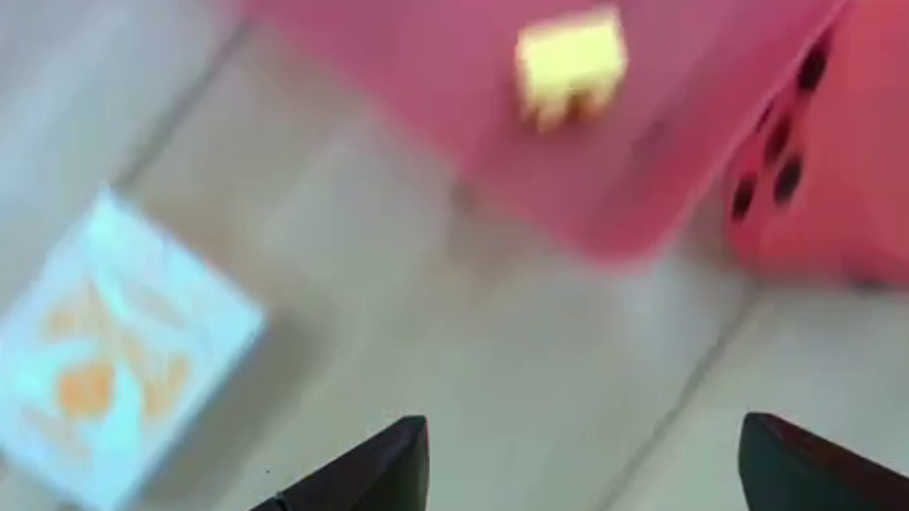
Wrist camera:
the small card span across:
2.7 inches
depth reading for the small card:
8.5 inches
